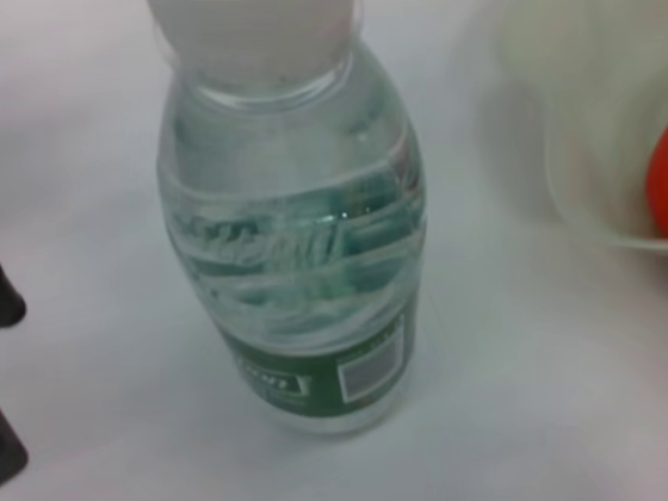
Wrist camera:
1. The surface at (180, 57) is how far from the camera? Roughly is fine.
0.12 m.
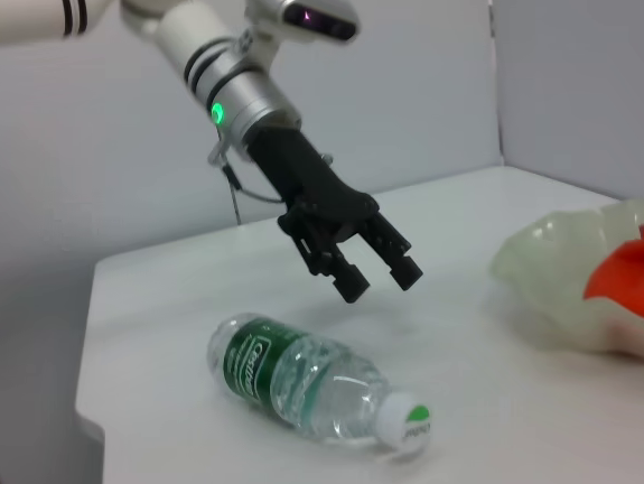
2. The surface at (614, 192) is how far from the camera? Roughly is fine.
0.80 m.
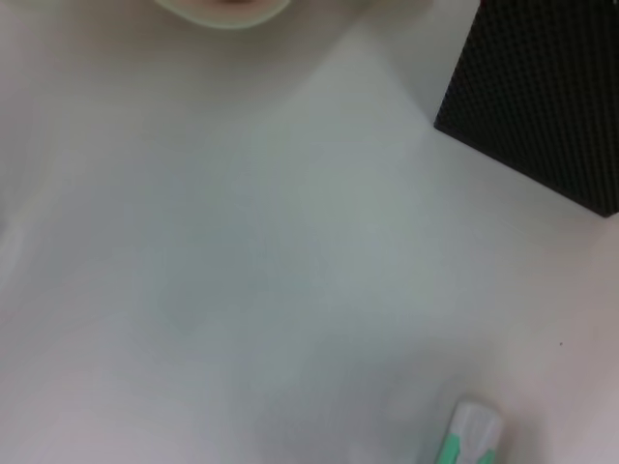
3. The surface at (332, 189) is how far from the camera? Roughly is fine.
0.22 m.
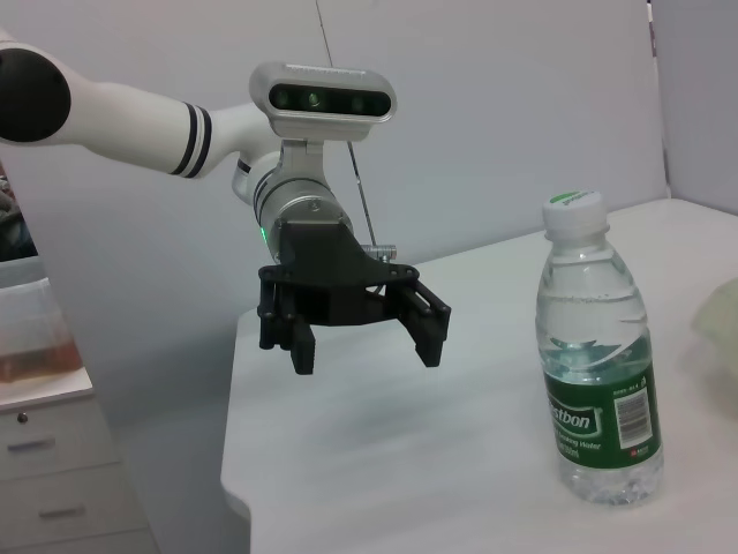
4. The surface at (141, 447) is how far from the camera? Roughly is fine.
0.98 m.
